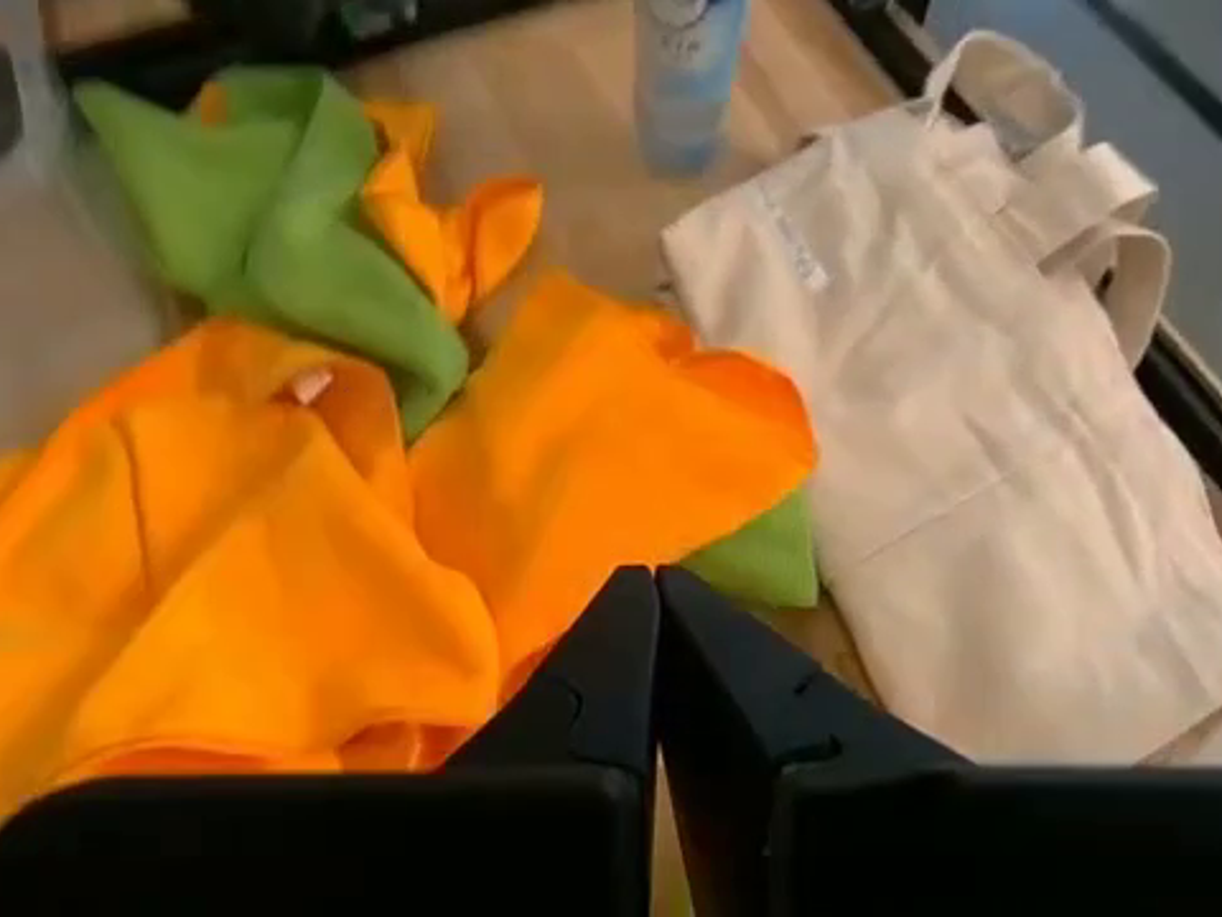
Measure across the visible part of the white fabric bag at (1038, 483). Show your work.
True size ≈ 34.6 cm
Opposite edges: (854, 124), (1170, 740)
Apparent size = √((1170 − 854)² + (740 − 124)²) = 692 px
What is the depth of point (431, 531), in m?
0.40
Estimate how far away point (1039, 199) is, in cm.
42.3
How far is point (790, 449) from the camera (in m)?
0.36
